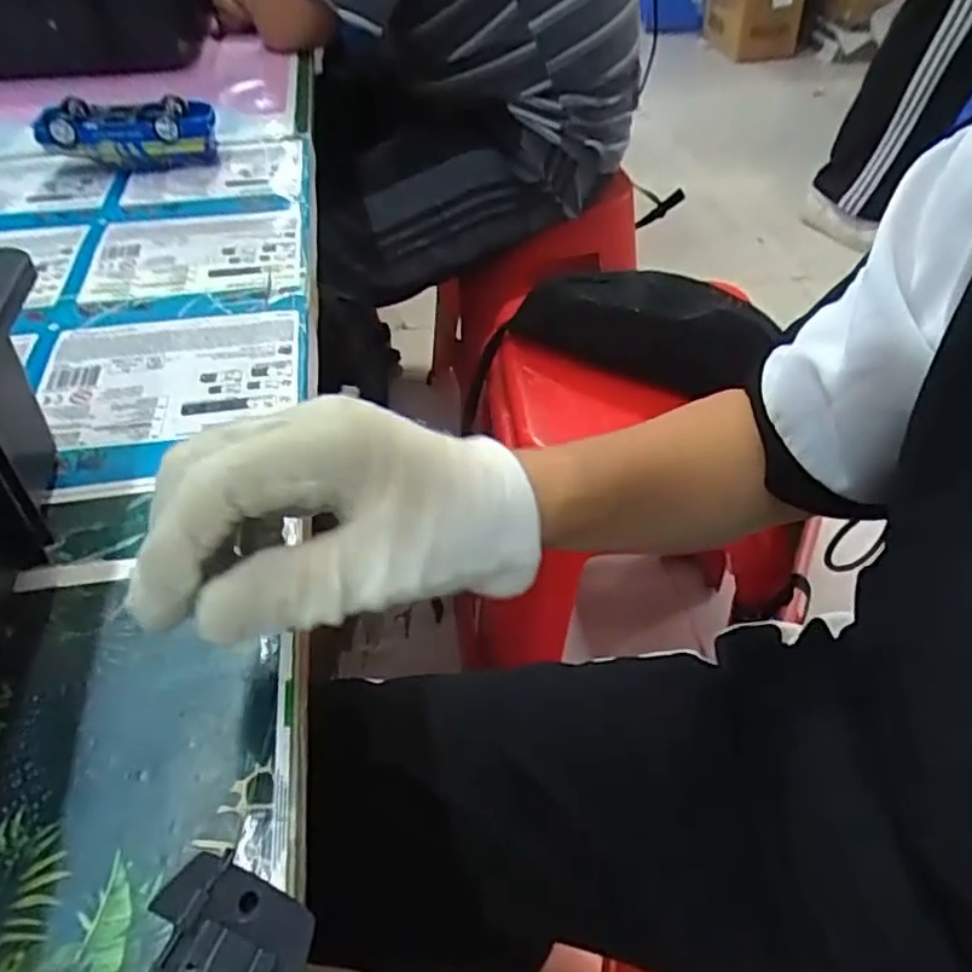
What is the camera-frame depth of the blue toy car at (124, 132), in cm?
59.9
